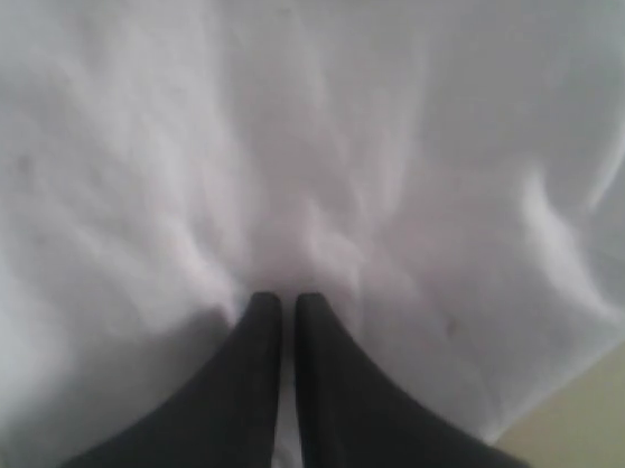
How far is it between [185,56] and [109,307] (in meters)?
0.058

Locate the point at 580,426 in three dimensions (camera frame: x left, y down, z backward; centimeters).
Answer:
(-8.5, 6.1, -18.0)

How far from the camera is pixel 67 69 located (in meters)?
0.110

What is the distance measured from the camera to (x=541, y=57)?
15.2 centimetres

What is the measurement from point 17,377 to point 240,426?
0.240ft

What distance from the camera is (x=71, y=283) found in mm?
119

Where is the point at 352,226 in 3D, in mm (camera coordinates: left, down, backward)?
(-10, -2, -141)

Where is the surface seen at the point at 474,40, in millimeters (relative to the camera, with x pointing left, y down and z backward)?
(-42, -50, -145)

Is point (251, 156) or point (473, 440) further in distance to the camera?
point (251, 156)

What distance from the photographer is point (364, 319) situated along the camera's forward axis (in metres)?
0.145

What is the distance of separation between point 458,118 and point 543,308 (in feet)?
0.194

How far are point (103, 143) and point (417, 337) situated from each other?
9.4 centimetres

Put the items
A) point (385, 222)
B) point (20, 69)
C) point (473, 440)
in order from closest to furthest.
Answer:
point (473, 440)
point (20, 69)
point (385, 222)

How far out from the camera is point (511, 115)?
0.152m

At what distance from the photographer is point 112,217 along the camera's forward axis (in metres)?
0.119

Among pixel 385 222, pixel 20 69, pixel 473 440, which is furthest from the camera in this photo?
pixel 385 222

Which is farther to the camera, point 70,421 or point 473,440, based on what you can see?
point 70,421

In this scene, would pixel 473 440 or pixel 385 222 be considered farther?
pixel 385 222

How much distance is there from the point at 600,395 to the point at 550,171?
2.94 inches

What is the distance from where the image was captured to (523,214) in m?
0.153

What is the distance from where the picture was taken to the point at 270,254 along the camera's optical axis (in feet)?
0.440

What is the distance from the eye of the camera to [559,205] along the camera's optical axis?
159mm

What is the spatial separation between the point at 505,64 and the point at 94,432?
13.6 cm
